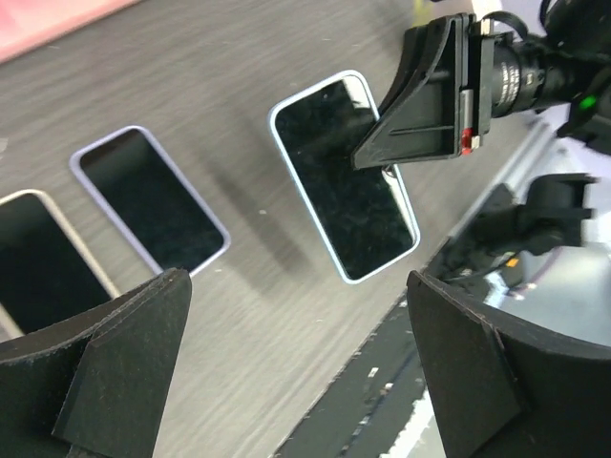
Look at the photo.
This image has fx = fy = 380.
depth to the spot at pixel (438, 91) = 28.1 cm
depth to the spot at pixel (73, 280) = 31.0 cm
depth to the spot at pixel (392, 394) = 43.5 cm
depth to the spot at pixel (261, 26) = 45.9 cm
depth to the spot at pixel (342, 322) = 42.8 cm
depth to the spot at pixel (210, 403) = 34.9 cm
